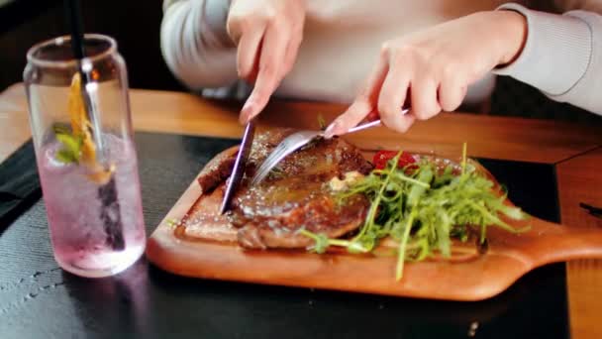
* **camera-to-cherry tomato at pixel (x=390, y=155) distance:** 0.67 m
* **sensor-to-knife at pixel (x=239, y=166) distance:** 0.65 m
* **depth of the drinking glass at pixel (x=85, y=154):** 0.57 m
